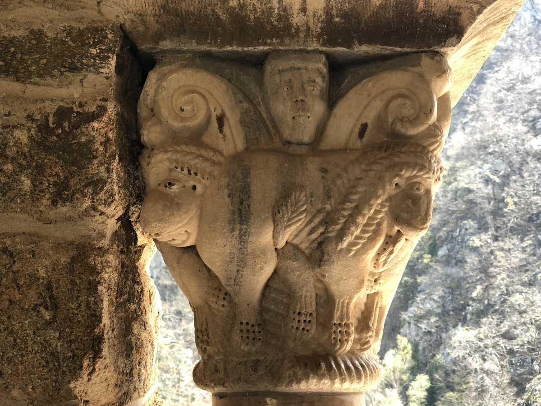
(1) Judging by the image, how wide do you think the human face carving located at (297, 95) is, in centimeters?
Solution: 6.9cm
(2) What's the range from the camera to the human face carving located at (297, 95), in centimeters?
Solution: 81.1cm
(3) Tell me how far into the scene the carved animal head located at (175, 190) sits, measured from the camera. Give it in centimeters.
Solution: 80.2cm
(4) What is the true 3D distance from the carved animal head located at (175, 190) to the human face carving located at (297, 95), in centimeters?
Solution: 17.5cm
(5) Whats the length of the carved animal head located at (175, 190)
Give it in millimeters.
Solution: 111mm
